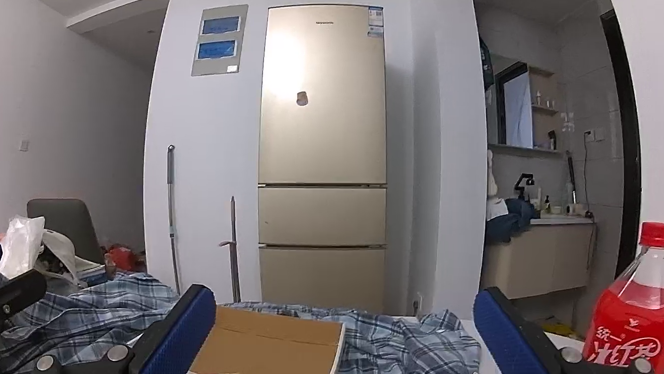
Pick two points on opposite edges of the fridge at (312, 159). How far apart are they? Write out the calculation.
Physical size: about 51.4 cm
Opposite edges: (259, 159), (385, 159)
Size in the image = 385 - 259 = 126 px
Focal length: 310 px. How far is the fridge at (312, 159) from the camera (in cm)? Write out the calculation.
Depth = focal length * physical size / size in the image = 310 * 51.4 / 126 = 126.5 cm
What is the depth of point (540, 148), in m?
1.73
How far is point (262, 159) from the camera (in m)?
1.22
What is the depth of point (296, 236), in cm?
123.3
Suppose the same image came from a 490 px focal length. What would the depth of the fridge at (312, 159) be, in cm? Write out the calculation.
Depth = focal length * physical size / size in the image = 490 * 51.4 / 126 = 199.9 cm
